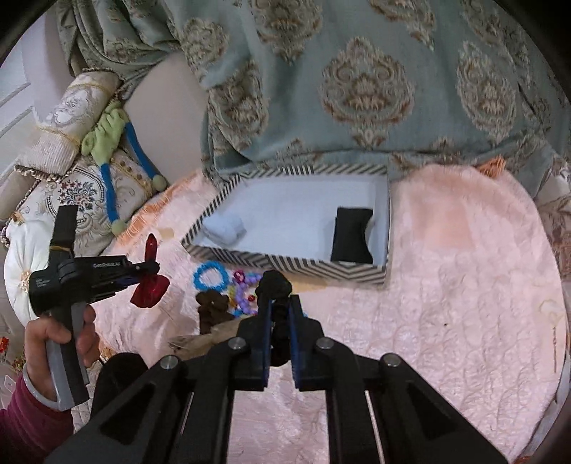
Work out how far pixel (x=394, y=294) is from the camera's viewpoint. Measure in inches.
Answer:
It's about 8.5 inches away.
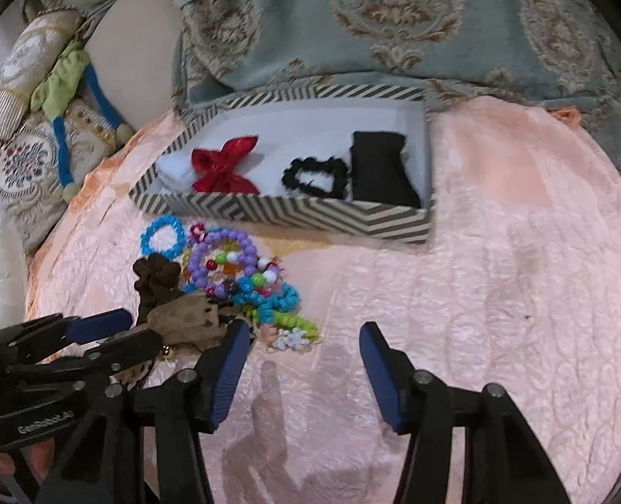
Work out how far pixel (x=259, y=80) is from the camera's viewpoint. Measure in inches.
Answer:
It's about 15.1 inches away.
